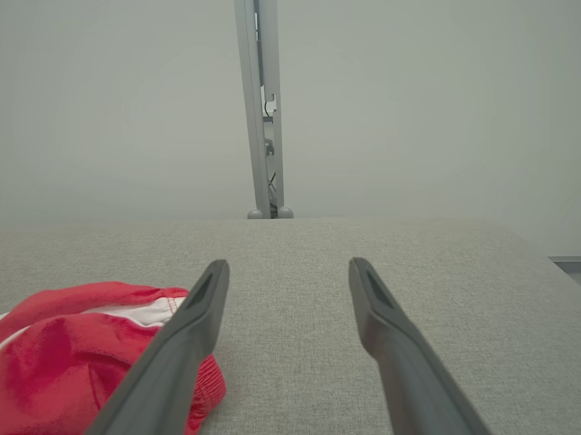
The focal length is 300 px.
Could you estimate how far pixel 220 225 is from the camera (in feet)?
1.451

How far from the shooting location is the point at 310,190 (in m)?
0.760

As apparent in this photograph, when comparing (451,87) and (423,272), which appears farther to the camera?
(451,87)

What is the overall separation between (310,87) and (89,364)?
63.3 centimetres

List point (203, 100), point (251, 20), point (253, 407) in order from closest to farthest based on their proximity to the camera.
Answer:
point (253, 407) → point (251, 20) → point (203, 100)

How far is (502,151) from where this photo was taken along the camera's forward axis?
2.306ft

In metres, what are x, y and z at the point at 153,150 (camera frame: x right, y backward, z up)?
(-0.317, -0.695, 0.154)

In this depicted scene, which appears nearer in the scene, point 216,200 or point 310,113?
point 310,113

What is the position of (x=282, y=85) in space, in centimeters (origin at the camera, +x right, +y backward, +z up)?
(-1.8, -64.8, 27.6)

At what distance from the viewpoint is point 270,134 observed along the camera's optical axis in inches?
27.43

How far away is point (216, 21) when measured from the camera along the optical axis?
58.7 cm

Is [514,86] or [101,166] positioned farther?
[101,166]

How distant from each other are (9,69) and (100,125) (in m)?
0.201

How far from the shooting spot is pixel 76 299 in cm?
17.1

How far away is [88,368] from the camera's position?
0.133m

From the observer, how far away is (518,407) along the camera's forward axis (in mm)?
195

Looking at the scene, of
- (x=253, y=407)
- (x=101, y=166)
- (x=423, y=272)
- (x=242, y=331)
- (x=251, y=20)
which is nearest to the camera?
(x=253, y=407)

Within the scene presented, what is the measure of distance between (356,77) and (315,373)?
0.595 meters

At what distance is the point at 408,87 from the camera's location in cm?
64.5

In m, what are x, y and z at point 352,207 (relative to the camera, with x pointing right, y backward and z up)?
(0.159, -0.780, 0.025)

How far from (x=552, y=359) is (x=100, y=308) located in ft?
1.103

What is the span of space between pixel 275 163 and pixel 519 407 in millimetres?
625

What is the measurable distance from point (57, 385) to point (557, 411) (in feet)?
1.000
